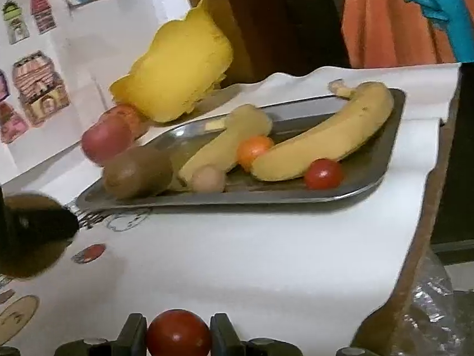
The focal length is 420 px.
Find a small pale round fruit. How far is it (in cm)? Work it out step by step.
Location: (208, 180)
Opposite edges: (190, 179), (225, 179)
Span in the image = 225 - 190 = 35 px
Real span ~ 2.7 cm
Depth = focal length * real span / span in the image = 420 * 2.7 / 35 = 32.4 cm
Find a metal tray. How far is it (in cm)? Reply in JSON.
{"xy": [367, 178], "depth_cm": 23.9}
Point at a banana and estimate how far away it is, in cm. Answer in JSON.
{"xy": [351, 127], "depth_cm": 27.8}
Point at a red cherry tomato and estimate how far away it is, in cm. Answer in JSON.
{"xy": [178, 340], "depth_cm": 12.2}
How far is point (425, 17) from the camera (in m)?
0.686
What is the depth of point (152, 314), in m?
0.231
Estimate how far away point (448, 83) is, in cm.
38.8
